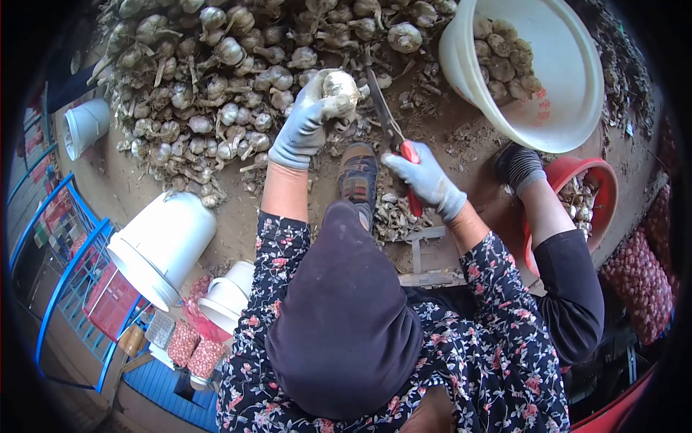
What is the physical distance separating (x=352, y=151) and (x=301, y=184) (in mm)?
205

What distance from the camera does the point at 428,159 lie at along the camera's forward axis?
0.920 feet

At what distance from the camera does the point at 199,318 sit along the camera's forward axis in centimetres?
96.5

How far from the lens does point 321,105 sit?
21.7cm

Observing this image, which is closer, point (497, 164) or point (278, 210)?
point (278, 210)

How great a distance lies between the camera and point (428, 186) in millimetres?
272

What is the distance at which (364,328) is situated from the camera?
0.146 m

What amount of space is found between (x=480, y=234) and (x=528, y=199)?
0.648 ft

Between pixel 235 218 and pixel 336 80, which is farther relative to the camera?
pixel 235 218

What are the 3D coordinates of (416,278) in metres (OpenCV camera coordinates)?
(0.155, 0.122, 0.468)

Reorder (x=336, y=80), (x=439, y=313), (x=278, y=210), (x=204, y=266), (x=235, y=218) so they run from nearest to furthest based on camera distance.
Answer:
(x=336, y=80)
(x=278, y=210)
(x=439, y=313)
(x=235, y=218)
(x=204, y=266)

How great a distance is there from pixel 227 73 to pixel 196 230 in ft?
1.684

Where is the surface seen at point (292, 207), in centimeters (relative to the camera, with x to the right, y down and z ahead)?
(-7.6, -2.3, 30.6)

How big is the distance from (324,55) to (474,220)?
0.420 meters

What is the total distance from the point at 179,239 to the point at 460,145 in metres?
0.836

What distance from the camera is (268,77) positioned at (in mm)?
356

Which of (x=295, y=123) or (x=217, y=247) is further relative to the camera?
(x=217, y=247)

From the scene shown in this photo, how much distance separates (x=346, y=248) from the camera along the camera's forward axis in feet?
0.816

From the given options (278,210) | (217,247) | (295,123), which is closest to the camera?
(295,123)

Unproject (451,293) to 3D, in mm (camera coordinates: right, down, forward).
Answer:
(217, 144, 405)

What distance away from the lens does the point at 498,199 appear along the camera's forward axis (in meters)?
0.487

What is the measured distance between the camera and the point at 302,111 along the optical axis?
0.238 m

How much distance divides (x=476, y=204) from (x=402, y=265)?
317mm
